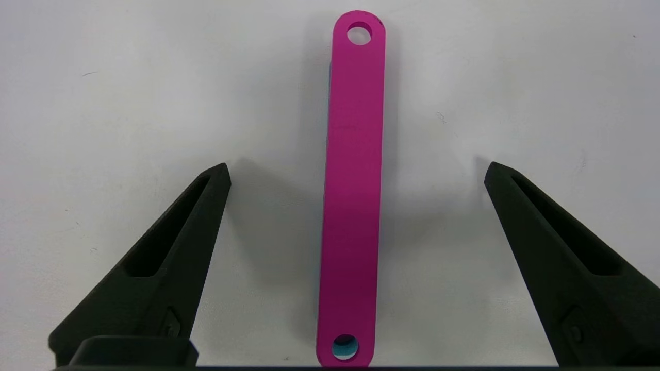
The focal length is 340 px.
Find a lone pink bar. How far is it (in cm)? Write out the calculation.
Location: (352, 196)
Edge pixels: (324, 187), (380, 190)
Span in the image = sqrt((380 - 324)^2 + (190 - 187)^2) = 56 px
Physical span: about 2.0 cm
Distance = focal length * physical span / span in the image = 340 * 2.0 / 56 = 12.1 cm
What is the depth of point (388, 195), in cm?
13.5
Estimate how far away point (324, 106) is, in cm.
13.9
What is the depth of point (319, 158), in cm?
13.6
